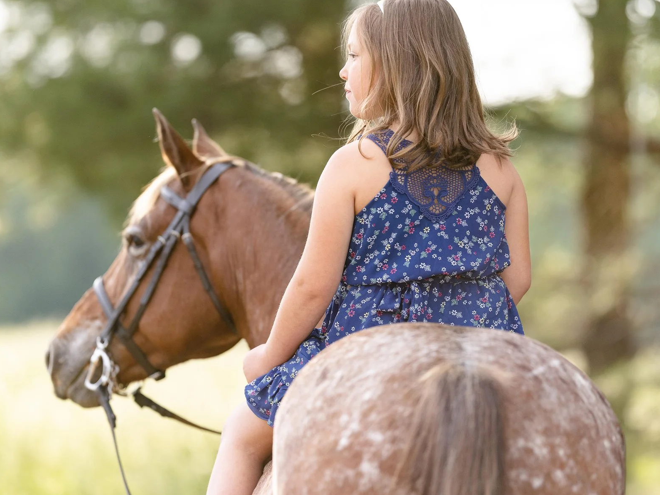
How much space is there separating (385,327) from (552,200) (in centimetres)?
1959

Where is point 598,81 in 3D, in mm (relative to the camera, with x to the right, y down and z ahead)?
(2119, -1311, 13805)

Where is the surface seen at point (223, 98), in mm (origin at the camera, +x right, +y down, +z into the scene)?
(-789, -1106, 12918)

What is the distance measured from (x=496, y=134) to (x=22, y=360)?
57.6ft

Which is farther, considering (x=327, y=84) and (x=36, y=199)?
(x=36, y=199)

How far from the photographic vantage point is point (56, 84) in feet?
40.5

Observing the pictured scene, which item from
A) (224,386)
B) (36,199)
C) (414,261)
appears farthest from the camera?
(36,199)

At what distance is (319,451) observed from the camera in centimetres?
290

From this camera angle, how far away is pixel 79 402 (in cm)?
555

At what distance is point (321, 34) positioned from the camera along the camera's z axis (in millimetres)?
13594

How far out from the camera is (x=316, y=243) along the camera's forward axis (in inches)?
142

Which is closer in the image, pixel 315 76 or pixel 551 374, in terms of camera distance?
pixel 551 374

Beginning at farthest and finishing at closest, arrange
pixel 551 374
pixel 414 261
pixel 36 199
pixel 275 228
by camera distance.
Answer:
pixel 36 199
pixel 275 228
pixel 414 261
pixel 551 374

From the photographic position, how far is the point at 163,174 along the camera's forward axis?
5212 millimetres

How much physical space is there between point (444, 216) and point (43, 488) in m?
8.01

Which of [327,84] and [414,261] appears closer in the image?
[414,261]

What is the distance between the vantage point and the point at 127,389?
575 centimetres

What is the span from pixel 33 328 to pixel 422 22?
31.0 meters

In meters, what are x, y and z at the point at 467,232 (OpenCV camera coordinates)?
(0.29, -0.03, 3.63)

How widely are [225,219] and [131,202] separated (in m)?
8.76

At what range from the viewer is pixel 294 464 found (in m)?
2.96

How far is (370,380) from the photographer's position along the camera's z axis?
293cm

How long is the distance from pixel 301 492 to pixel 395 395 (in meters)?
0.23
